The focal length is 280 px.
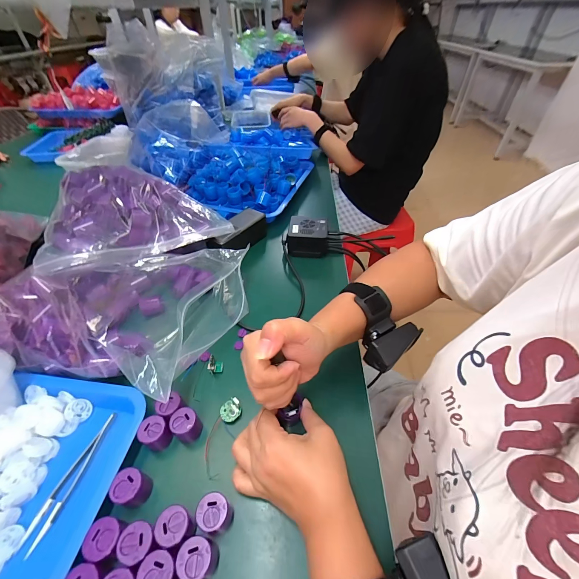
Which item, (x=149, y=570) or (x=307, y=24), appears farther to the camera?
(x=307, y=24)

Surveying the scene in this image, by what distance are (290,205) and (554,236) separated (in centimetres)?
55.7

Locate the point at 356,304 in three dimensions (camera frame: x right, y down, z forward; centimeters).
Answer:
(7.4, 1.6, 31.2)

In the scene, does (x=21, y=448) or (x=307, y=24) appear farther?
(x=307, y=24)

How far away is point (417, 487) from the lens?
284mm

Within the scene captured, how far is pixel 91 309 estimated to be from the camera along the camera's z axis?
0.410 m

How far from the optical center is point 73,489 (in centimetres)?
28.4

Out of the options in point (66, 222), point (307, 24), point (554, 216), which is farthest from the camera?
point (307, 24)

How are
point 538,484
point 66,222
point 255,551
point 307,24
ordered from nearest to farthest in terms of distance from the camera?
1. point 538,484
2. point 255,551
3. point 66,222
4. point 307,24

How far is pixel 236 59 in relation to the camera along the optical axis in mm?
2038

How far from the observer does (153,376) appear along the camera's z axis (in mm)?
305

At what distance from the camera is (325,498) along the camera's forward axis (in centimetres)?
23.7

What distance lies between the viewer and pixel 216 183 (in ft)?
2.196

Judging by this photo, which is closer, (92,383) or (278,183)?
(92,383)

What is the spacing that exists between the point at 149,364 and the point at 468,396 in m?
0.307

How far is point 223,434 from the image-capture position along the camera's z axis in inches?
12.76

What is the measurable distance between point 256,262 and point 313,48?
89.4 centimetres

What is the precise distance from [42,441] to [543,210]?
0.529 metres

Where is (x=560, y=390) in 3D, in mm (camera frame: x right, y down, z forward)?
(168, 62, 174)

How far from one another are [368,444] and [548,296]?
9.42 inches

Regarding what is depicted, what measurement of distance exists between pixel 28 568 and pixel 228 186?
2.122 feet

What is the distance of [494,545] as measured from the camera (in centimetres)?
16.8

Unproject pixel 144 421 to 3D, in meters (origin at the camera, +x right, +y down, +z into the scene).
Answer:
(-0.160, 0.145, 0.307)
